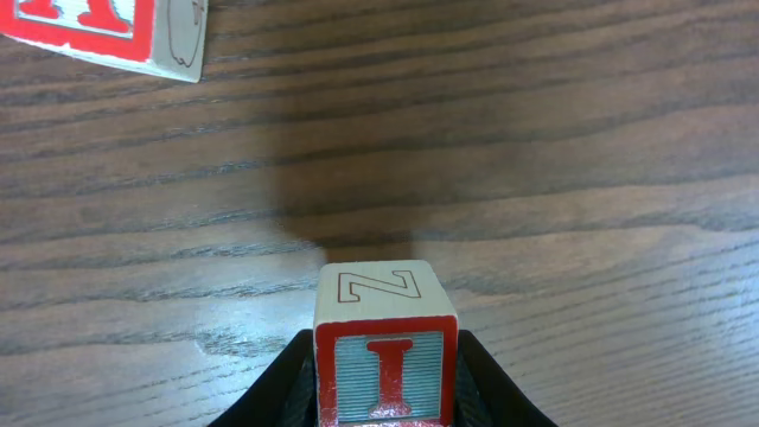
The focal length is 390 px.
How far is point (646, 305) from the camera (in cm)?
14.4
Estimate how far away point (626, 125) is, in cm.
12.9
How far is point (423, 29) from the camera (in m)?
0.116
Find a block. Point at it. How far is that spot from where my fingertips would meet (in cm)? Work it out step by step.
Where the fingertips would meet: at (378, 349), depth ≈ 9.5 cm
Block: at (386, 322), depth ≈ 7.7 cm
Ahead = object depth - fingertip depth = 7.7 - 9.5 = -1.8 cm
Right of the fingertips ≈ 0.2 cm
Down from the fingertips ≈ -1.2 cm
Total distance = sqrt(ahead^2 + right^2 + down^2) = sqrt((-1.8)^2 + 0.2^2 + (-1.2)^2) = 2.2 cm
